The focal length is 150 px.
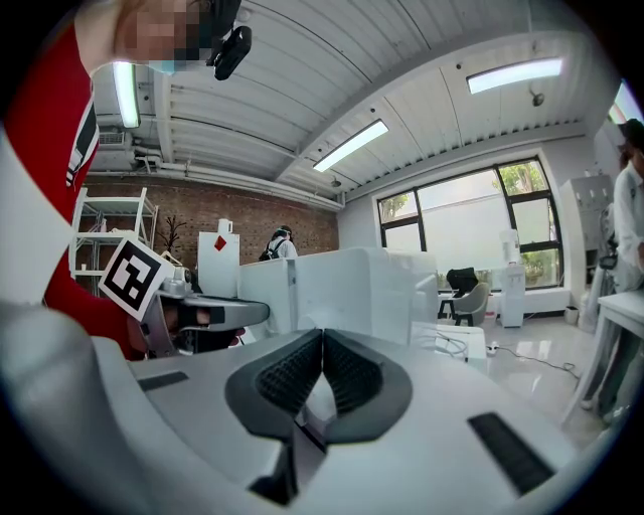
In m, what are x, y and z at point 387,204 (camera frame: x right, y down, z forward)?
(1.448, -1.151, 3.204)

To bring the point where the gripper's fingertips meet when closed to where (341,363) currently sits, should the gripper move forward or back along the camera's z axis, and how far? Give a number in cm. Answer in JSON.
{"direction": "back", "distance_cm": 2.4}

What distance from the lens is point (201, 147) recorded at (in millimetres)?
1643

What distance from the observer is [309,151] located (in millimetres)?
1931

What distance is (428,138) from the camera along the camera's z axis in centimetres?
173.8

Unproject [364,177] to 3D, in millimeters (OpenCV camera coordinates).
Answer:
(870, -1663, 2982)

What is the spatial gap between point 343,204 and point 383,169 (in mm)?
1236

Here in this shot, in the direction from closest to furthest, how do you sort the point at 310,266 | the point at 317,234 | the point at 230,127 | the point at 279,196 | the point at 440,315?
the point at 310,266
the point at 440,315
the point at 230,127
the point at 279,196
the point at 317,234

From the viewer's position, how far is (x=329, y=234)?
3740mm

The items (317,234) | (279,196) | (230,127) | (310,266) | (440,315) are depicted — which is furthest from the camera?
(317,234)

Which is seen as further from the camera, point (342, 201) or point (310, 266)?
point (342, 201)

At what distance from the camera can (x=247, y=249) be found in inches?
97.30

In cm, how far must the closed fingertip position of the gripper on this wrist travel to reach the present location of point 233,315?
10.8

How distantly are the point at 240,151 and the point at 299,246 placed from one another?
2058 millimetres

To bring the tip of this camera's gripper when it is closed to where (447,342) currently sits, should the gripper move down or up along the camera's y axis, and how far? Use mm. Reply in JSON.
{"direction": "down", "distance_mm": 195}

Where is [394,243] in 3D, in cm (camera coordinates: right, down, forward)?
(152.9, -24.8, 309.7)

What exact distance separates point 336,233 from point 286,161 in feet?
7.01

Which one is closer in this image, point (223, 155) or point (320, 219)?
point (223, 155)

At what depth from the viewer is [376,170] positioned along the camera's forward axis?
273.3 cm

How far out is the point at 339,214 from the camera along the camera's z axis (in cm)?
392.9

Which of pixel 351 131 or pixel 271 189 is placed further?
pixel 271 189

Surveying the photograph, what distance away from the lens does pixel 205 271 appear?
1.55 m

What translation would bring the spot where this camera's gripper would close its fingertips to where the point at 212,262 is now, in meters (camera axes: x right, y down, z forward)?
(-1.357, 0.028, 1.521)

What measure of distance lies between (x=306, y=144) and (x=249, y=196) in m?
1.42

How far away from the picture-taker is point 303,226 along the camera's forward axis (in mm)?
3274

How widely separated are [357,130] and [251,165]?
73.35 inches

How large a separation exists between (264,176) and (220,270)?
202.9cm
